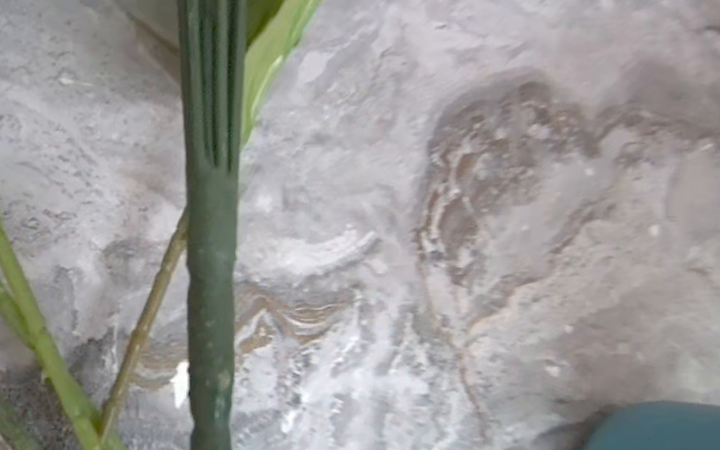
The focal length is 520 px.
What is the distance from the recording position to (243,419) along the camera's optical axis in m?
0.16

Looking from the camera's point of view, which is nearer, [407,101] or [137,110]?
[137,110]

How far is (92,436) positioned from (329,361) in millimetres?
83

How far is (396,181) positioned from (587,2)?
0.493 feet

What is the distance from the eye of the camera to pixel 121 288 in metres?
0.14

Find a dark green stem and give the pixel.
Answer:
[210,289]

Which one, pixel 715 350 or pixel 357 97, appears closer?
pixel 357 97

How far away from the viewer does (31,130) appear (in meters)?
0.14

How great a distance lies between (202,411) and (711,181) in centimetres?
31.6

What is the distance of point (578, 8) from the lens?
0.971 feet

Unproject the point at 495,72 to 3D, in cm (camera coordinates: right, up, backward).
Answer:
(5.2, 5.9, -25.5)

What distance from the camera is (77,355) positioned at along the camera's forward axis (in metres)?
0.13

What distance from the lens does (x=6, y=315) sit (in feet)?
0.40

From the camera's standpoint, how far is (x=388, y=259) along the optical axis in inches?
7.96

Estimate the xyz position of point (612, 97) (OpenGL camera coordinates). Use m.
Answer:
(0.111, 0.054, -0.298)

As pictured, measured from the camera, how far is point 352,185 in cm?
19.9

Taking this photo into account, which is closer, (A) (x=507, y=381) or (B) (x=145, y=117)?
(B) (x=145, y=117)
